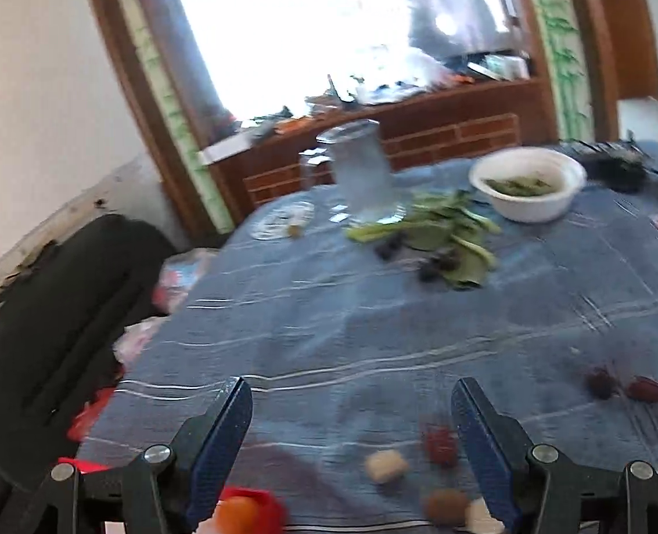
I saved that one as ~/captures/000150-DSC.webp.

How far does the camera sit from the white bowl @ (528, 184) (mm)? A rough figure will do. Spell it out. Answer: Three hundred ninety millimetres.
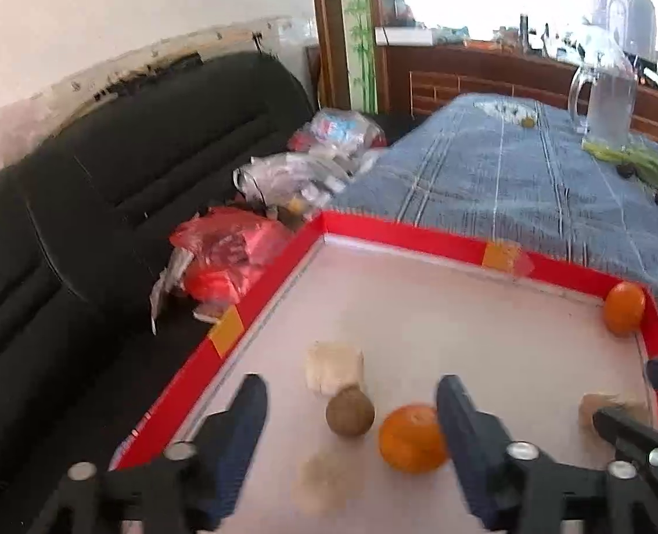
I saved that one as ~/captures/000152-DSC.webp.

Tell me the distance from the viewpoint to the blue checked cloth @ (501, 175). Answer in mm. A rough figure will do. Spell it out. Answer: Three hundred seventy-three millimetres.
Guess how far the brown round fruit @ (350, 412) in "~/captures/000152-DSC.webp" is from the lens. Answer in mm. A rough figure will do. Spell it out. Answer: One hundred forty-three millimetres.
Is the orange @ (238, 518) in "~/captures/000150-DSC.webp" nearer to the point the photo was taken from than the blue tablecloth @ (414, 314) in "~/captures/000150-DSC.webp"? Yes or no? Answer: Yes.
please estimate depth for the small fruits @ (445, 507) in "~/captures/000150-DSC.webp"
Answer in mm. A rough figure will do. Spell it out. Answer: One hundred sixty-one millimetres.
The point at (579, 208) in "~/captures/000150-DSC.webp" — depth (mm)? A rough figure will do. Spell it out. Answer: Three hundred seventy-one millimetres.
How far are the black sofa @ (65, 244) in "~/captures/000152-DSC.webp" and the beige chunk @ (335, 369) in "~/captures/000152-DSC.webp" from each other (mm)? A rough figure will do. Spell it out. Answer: Seven hundred thirty millimetres.
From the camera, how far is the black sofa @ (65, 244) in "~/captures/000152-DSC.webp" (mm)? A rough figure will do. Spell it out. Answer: Six hundred eleven millimetres.
